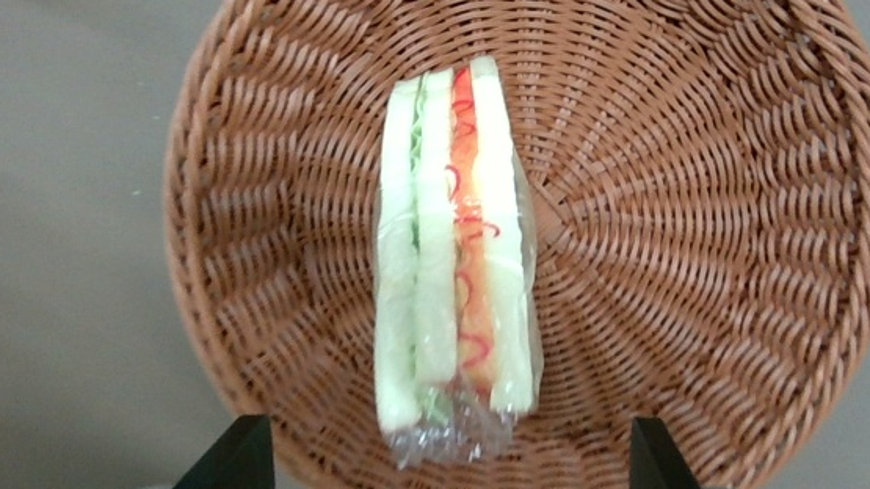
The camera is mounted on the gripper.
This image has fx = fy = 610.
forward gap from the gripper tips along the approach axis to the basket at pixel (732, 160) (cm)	13
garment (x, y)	No garment in view.
